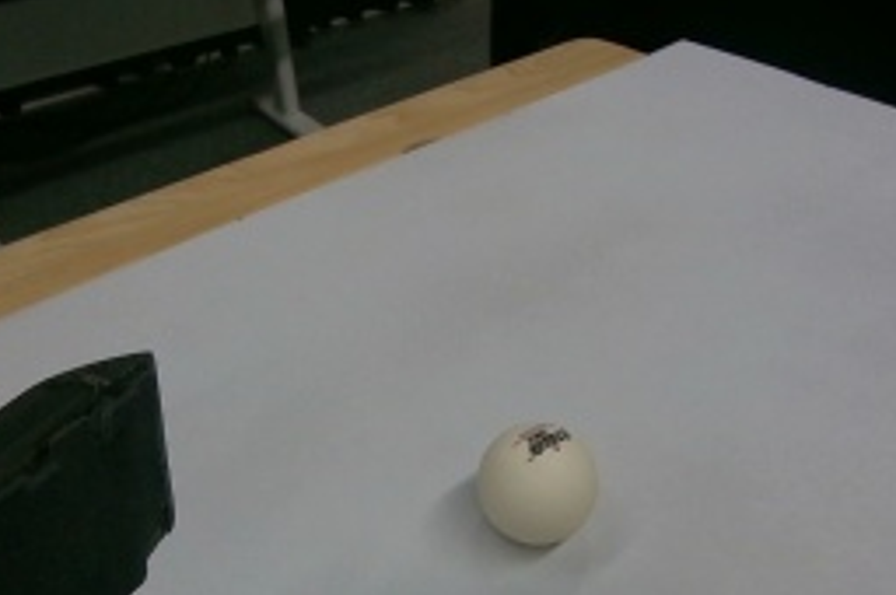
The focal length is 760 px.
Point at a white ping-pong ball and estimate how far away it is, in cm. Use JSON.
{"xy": [537, 474], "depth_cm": 23.6}
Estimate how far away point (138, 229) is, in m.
0.433
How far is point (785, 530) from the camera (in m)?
0.263
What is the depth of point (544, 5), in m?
1.216
